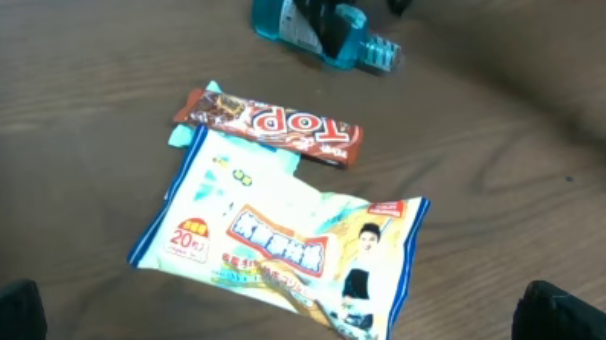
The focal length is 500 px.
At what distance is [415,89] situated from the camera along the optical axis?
57.3cm

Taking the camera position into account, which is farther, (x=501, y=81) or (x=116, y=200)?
(x=501, y=81)

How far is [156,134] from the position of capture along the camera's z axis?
495mm

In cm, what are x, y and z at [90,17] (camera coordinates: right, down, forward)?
(-26.2, -18.8, 58.4)

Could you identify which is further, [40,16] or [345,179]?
[40,16]

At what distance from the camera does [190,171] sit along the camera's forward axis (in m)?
0.428

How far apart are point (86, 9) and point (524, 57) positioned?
21.72 inches

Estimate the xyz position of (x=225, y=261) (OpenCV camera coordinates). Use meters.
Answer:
(-0.064, 0.075, 0.410)

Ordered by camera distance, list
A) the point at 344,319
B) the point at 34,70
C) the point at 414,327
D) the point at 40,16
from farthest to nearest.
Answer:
the point at 40,16, the point at 34,70, the point at 414,327, the point at 344,319

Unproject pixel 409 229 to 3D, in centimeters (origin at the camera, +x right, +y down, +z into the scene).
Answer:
(8.6, 4.7, 41.1)

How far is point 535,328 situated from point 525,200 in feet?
1.457

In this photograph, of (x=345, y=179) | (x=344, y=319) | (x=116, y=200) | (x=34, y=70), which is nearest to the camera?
(x=344, y=319)

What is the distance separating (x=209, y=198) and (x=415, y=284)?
191 millimetres

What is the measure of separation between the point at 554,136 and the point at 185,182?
40.1 centimetres

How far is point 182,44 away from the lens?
22.52 inches

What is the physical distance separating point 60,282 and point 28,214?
76mm

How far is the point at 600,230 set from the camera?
49.1 centimetres

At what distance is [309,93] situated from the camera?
550 millimetres

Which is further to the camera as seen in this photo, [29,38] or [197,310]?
[29,38]

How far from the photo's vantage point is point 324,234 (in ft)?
1.358

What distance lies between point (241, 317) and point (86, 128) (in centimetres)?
24.9

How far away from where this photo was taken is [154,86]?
0.531m

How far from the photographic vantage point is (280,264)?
15.74 inches
